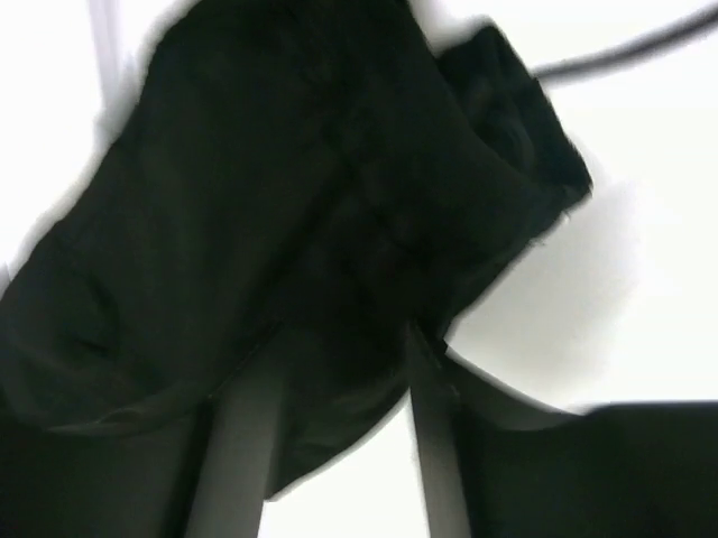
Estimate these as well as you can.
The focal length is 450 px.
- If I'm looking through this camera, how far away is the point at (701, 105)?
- about 14.9 centimeters
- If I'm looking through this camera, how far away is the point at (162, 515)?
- about 6.3 centimeters
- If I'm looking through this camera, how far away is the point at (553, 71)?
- about 16.3 centimeters
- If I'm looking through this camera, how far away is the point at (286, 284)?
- about 22.4 centimeters
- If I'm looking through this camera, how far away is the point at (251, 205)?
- about 21.7 centimeters
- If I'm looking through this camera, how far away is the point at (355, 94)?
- about 18.3 centimeters
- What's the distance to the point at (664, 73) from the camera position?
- about 15.0 centimeters
